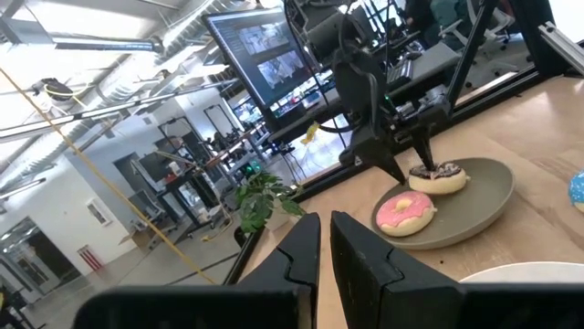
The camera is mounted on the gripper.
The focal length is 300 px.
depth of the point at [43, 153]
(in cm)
400.9

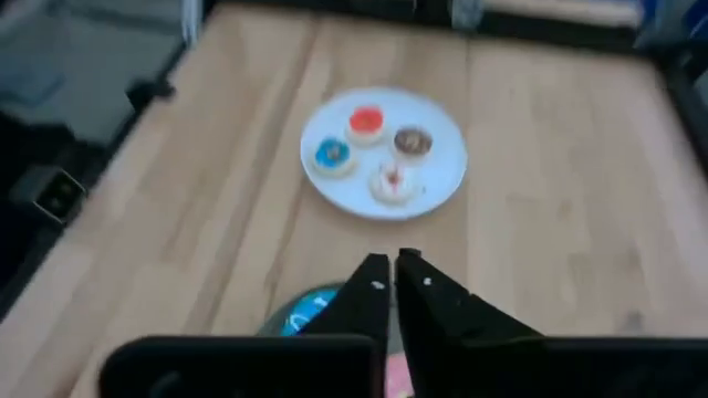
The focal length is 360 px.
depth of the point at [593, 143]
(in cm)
45.3

